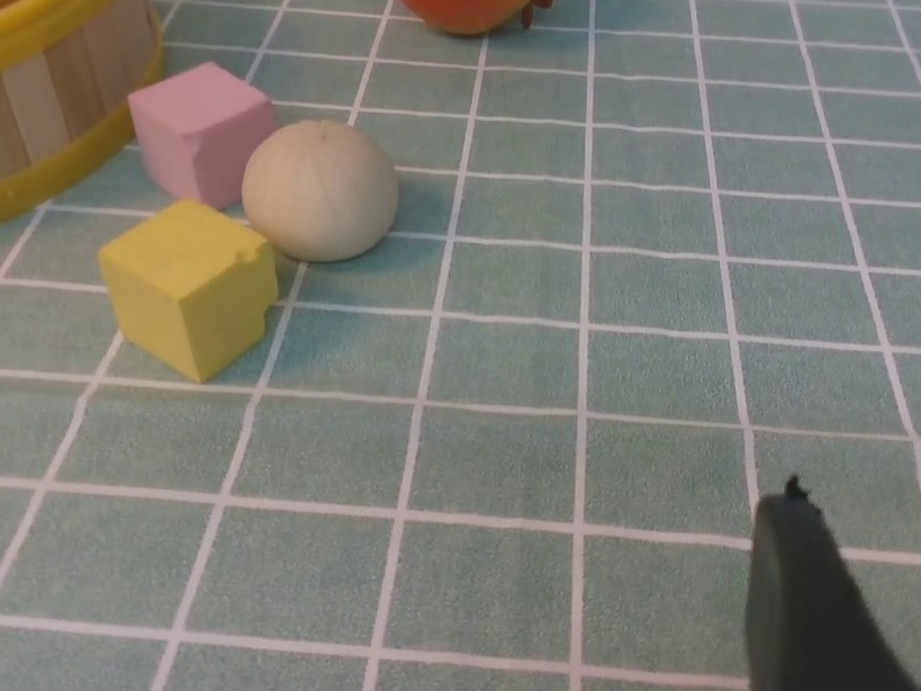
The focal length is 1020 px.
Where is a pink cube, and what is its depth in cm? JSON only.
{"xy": [201, 113], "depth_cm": 35.4}
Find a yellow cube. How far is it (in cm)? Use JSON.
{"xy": [187, 268], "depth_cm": 29.5}
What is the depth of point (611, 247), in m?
0.364
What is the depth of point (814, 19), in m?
0.493
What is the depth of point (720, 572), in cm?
26.8
